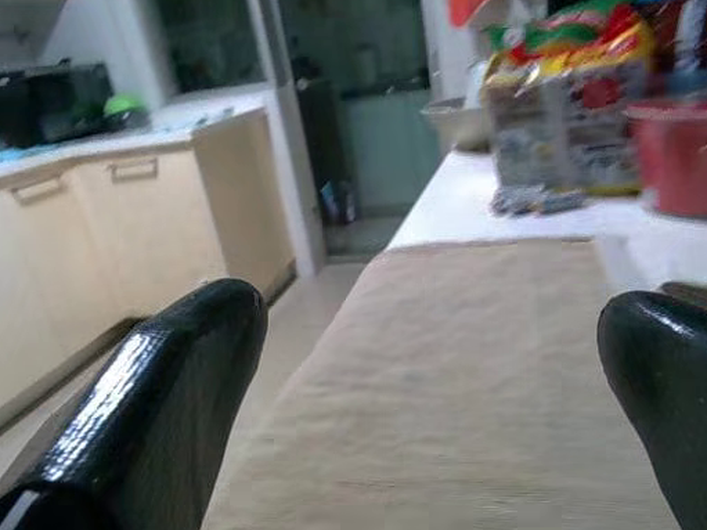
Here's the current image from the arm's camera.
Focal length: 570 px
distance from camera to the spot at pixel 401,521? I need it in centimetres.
19.5 centimetres
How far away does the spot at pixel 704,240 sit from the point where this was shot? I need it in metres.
0.373 metres
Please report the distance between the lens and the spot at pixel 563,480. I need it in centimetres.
19.7 centimetres
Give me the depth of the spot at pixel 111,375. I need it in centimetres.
6.7 centimetres
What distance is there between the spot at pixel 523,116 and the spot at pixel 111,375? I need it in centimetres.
50.2 centimetres
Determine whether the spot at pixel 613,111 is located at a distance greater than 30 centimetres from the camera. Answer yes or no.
yes
